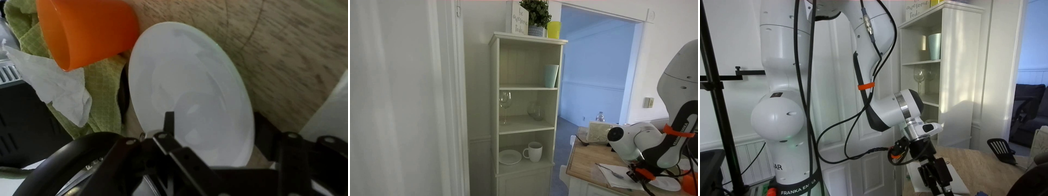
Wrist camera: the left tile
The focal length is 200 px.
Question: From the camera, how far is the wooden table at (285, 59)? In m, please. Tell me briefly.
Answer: From the viewpoint of this photo, the wooden table at (285, 59) is 0.131m away.

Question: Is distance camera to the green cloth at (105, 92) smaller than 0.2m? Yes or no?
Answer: no

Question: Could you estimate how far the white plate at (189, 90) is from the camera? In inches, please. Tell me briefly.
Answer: The depth of the white plate at (189, 90) is 8.1in.

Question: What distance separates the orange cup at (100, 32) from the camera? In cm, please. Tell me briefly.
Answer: The orange cup at (100, 32) sits 19.5cm from the camera.

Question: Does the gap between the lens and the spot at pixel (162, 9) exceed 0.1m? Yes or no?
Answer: yes

